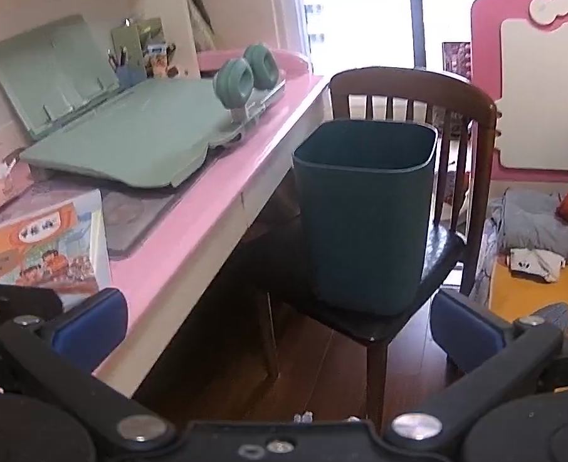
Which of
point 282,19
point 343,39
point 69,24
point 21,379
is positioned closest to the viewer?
point 21,379

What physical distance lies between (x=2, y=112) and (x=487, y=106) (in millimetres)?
969

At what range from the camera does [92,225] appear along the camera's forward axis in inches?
23.23

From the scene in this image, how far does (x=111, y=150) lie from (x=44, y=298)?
0.625 m

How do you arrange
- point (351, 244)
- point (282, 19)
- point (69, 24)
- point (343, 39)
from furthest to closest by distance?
point (343, 39) → point (282, 19) → point (69, 24) → point (351, 244)

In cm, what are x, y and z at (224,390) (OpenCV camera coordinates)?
(-16.5, 45.4, 126.2)

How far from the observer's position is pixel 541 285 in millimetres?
840

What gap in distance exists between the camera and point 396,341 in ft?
4.377

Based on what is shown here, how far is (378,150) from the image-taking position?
84.8 centimetres

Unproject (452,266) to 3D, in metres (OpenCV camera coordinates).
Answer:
(0.353, 0.079, 0.939)

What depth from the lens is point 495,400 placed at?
0.066 metres

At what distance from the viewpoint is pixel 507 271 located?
900 mm

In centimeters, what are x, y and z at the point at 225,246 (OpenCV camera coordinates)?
(-8.3, 2.2, 66.2)

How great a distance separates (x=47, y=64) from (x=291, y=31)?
672 millimetres

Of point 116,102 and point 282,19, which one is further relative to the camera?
point 282,19

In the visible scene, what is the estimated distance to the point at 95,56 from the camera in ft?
3.213

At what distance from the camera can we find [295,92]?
1027 mm

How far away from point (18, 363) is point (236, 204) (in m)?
0.597

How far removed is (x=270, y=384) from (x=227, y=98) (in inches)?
33.98

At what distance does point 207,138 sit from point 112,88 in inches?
16.32

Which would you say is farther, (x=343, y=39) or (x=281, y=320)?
(x=343, y=39)

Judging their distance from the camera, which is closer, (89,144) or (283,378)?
(89,144)

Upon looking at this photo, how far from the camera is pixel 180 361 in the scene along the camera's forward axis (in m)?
1.366
